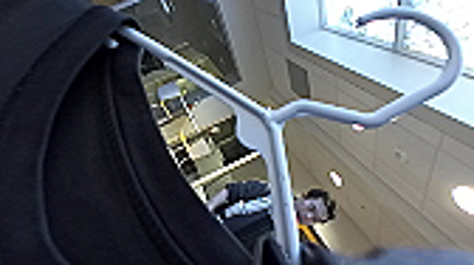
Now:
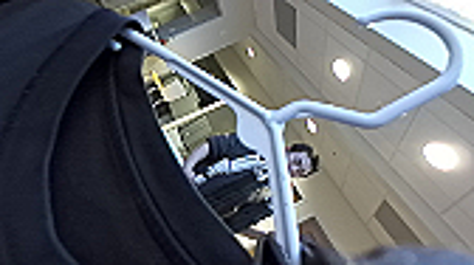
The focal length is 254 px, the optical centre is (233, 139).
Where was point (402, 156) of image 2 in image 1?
[432, 204]
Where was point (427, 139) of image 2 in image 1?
[453, 184]
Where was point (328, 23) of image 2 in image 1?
[338, 81]
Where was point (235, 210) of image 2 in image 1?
hidden
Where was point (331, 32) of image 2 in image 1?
[341, 88]
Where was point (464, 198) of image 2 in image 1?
out of view
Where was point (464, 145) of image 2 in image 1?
out of view
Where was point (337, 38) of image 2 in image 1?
[347, 93]
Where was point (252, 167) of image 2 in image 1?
[266, 210]
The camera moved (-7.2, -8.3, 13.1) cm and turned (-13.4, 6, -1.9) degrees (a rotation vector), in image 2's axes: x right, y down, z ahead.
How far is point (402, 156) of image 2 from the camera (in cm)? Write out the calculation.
Match in image 1: (432, 204)
Lens distortion: small
Without the rotation = (432, 204) rotated by (13.4, -6, 1.9) degrees = (386, 146)
Parallax in x = 386 − 402 = -16 px
Pixels from centre = 386 − 233 = 153 px
Depth = (focal length × move right − pixels from centre × move ahead) / parallax = (254 × (-7.2) − 153 × 13.1) / (-16) = (-1828.8 − 2004.3) / (-16) = -3833.1 / (-16) = 239.6 cm
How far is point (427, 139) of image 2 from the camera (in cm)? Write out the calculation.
Match in image 1: (453, 184)
Lens distortion: small
Without the rotation = (453, 184) rotated by (13.4, -6, 1.9) degrees = (407, 129)
Parallax in x = 407 − 427 = -20 px
Pixels from centre = 407 − 233 = 174 px
Depth = (focal length × move right − pixels from centre × move ahead) / parallax = (254 × (-7.2) − 174 × 13.1) / (-20) = (-1828.8 − 2279.4) / (-20) = -4108.2 / (-20) = 205.4 cm
